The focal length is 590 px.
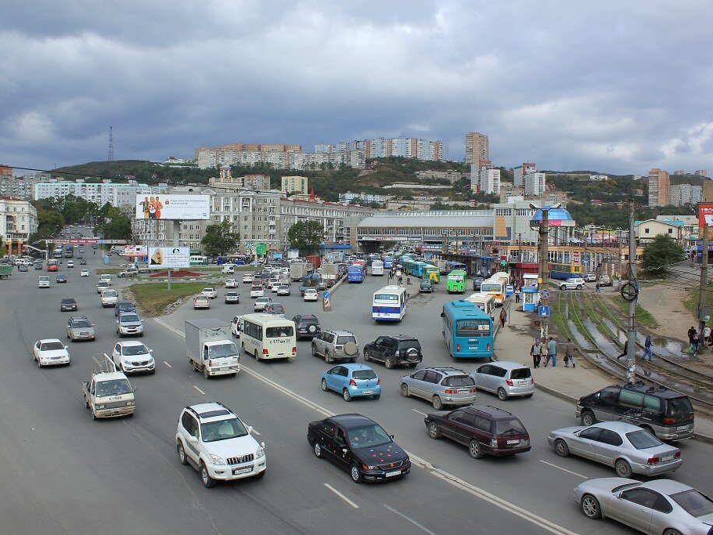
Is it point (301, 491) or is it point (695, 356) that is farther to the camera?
point (695, 356)

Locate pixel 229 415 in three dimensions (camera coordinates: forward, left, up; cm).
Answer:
(1343, 290, -339)

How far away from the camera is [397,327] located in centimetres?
3876

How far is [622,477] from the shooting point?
12.9 m

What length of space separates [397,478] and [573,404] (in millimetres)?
10416

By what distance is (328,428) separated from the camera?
1385 centimetres

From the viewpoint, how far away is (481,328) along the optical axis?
27.8 meters

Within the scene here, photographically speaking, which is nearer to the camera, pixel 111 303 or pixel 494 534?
pixel 494 534

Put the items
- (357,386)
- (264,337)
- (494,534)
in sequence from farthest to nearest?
(264,337) > (357,386) > (494,534)

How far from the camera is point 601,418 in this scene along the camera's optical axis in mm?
16953

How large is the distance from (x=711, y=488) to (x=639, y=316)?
120 feet

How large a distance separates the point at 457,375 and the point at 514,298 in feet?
141

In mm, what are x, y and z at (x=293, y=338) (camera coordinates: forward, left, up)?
(26478, 2866, -3226)

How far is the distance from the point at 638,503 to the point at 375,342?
58.1 feet

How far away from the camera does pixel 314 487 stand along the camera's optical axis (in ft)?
40.5

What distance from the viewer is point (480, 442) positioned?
14.2m

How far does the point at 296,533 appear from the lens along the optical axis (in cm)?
1022

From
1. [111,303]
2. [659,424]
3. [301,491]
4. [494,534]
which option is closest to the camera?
[494,534]

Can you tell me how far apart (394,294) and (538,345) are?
47.3ft

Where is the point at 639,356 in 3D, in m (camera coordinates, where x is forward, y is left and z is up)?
(29.81, -14.46, -4.53)

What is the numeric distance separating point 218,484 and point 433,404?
873 cm

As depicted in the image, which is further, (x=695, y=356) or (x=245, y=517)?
(x=695, y=356)

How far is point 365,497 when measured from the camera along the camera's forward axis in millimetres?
11857
